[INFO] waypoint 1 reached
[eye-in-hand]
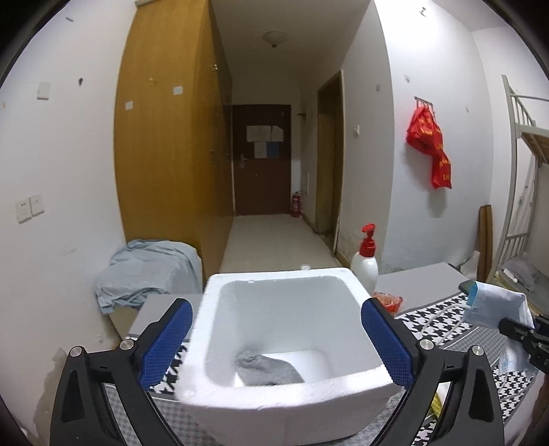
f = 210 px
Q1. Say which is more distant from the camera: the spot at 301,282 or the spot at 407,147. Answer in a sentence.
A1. The spot at 407,147 lies farther out.

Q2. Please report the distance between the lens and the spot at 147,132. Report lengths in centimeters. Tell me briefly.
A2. Roughly 102.8 centimetres from the viewpoint.

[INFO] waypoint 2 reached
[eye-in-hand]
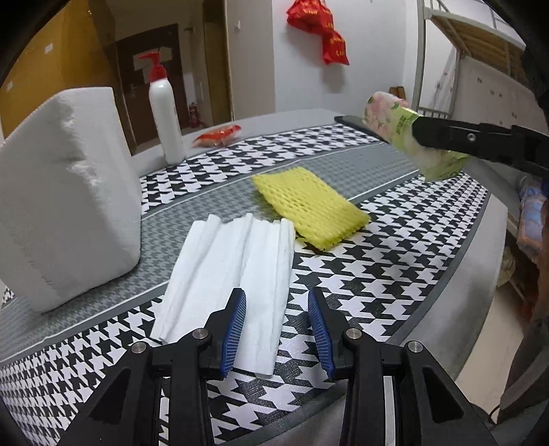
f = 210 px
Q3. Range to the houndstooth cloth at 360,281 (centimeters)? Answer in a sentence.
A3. I'd estimate 15.0 centimetres.

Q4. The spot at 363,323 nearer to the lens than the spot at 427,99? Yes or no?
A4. yes

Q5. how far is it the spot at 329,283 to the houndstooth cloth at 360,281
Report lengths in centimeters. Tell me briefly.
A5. About 2.5 centimetres apart.

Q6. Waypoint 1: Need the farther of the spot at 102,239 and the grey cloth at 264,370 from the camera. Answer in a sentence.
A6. The farther one is the spot at 102,239.

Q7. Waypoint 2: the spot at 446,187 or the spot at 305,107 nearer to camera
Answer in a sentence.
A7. The spot at 446,187 is closer.

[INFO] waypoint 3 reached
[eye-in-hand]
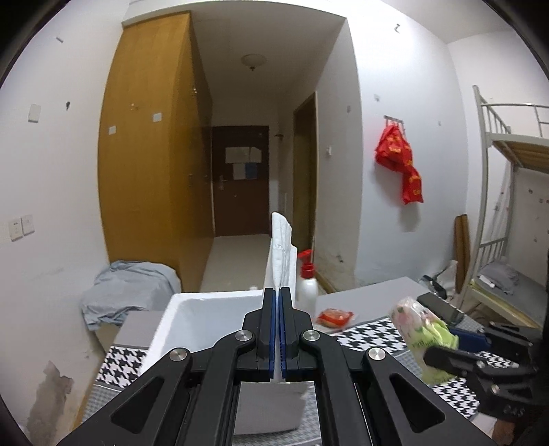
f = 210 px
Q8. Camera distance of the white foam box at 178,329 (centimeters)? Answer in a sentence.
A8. That's 26.0 centimetres.

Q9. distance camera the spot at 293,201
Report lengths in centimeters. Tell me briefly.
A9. Roughly 291.9 centimetres from the viewpoint.

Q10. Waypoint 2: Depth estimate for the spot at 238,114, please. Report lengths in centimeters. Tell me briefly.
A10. Looks like 172.4 centimetres.

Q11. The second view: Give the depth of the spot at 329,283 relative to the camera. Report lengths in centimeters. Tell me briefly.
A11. 15.0 centimetres or so.

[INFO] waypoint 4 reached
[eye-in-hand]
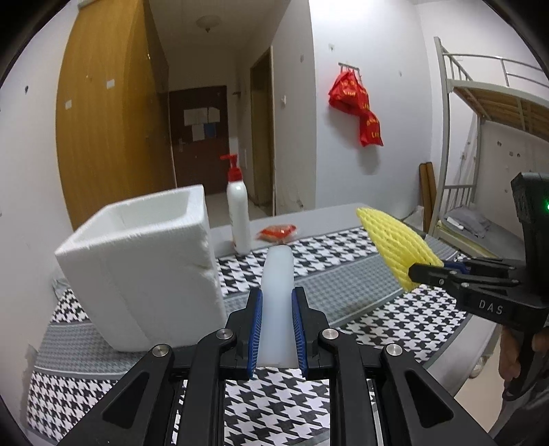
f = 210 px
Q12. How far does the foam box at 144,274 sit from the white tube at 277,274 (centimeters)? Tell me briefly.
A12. 13.0 centimetres

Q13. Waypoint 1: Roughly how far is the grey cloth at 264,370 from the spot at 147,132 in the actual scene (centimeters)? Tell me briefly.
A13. Roughly 139.7 centimetres.

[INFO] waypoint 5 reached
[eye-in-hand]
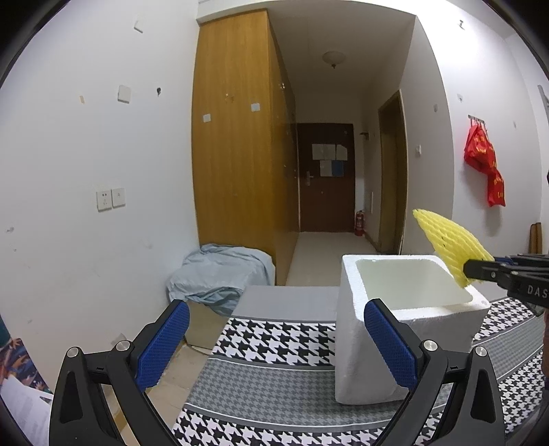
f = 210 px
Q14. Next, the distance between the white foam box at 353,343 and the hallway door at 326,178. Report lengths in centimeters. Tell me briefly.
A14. Close to 379.7 centimetres.

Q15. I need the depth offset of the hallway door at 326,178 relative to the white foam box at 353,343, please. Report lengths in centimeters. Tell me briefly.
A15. About 350.3 centimetres further away.

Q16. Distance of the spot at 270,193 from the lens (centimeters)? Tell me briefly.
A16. Somewhere near 138.1 centimetres.

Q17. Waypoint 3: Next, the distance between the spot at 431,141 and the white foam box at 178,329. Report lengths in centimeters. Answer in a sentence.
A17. The distance is about 211.8 centimetres.

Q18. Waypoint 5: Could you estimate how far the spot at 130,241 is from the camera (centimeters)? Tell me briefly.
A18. Roughly 86.3 centimetres from the viewpoint.

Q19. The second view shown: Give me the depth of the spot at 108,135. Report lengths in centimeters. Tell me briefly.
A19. 14.0 centimetres or so.

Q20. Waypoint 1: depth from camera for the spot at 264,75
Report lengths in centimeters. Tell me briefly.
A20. Close to 290.1 centimetres.

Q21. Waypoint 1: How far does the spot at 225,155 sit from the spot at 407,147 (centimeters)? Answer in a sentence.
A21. The distance is about 232.4 centimetres.

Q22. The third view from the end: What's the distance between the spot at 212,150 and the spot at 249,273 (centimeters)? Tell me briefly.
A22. ~240.0 centimetres

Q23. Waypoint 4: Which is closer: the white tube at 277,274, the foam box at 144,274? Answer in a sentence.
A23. The white tube is closest.

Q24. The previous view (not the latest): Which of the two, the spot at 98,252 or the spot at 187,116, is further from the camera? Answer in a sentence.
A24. The spot at 187,116 lies farther out.

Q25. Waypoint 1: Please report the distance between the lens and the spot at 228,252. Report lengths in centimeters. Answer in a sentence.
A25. It's 244.5 centimetres away.

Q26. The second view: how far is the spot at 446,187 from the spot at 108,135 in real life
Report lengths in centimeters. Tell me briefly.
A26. Approximately 45.1 centimetres.

